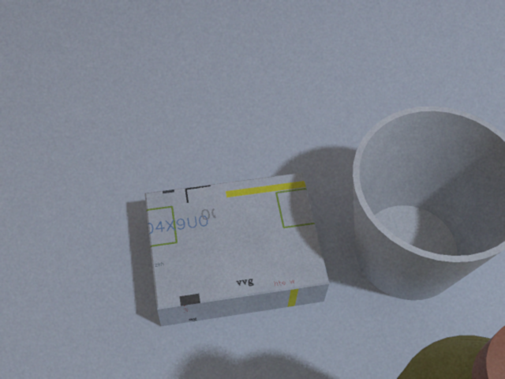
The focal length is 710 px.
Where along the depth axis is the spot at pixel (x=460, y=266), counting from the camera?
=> 32cm
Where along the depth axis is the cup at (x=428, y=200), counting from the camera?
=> 40cm
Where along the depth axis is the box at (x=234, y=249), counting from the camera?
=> 37cm
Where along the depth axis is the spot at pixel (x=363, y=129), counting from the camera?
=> 44cm
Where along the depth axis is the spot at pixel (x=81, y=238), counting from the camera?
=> 40cm
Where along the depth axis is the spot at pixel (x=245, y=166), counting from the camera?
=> 42cm
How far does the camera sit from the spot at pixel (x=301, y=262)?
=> 36cm
